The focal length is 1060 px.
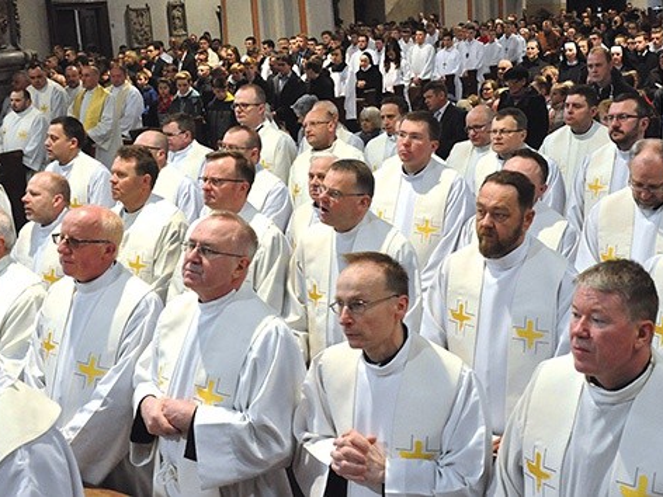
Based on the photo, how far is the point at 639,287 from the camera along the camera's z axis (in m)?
2.99

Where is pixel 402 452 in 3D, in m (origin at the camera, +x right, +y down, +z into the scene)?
(0.24, 0.70, 3.63)

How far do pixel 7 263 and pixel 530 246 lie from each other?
8.26 feet

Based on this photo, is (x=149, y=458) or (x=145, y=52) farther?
(x=145, y=52)

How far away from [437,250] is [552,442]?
12.0ft

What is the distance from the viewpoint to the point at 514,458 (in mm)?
3287

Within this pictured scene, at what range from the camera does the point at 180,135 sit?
29.1ft

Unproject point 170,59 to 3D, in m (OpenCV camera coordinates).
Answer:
(-3.15, -3.70, 20.81)

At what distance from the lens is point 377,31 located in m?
24.8

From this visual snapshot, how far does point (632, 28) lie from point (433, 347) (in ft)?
59.9

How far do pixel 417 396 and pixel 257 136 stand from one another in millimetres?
4293

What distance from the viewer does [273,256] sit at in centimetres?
583

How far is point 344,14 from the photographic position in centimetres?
3428

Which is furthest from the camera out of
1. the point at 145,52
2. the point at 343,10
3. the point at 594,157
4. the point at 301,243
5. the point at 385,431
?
the point at 343,10

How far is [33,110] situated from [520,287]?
8.40 m

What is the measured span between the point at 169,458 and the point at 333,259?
5.64 ft

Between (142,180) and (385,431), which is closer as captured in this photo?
(385,431)

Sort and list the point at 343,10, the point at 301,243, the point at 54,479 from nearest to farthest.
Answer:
the point at 54,479 → the point at 301,243 → the point at 343,10

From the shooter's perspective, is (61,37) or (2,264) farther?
(61,37)

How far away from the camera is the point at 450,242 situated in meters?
6.75

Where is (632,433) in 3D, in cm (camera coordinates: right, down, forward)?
(87, 54, 304)

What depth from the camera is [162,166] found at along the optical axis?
8200mm

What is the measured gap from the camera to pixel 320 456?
12.2 ft
